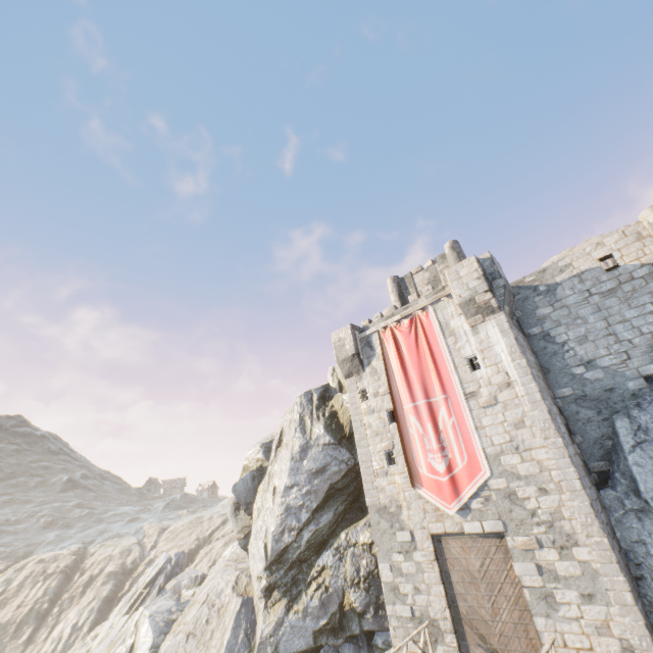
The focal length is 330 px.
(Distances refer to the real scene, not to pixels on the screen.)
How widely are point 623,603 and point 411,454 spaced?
7.57 meters

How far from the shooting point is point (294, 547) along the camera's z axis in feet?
59.7

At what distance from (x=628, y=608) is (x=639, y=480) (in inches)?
152

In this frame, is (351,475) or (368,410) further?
(351,475)

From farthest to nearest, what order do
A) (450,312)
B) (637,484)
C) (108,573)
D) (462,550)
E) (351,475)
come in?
(108,573) → (351,475) → (450,312) → (462,550) → (637,484)

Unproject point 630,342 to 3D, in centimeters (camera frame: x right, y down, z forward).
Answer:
(1220, 64, 1312)

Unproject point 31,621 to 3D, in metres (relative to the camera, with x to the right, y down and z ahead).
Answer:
(-32.06, 32.06, 35.44)

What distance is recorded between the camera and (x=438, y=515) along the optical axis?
13656mm

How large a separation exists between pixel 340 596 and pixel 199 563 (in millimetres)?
33777

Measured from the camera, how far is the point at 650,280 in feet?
43.2

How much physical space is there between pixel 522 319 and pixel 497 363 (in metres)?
4.03

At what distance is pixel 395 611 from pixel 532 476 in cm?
833

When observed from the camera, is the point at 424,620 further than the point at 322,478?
No

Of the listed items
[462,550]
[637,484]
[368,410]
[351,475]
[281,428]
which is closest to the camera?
[637,484]

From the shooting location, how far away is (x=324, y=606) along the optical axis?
16547mm

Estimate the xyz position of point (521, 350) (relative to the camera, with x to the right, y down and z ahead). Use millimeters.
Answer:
(7822, 960, 13070)

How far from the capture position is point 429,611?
1301cm

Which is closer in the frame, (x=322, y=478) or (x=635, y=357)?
(x=635, y=357)

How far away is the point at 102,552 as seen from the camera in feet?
156

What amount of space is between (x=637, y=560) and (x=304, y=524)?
560 inches

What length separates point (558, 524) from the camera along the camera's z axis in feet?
36.0

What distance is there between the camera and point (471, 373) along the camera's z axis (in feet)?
46.3

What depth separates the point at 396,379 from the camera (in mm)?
16406
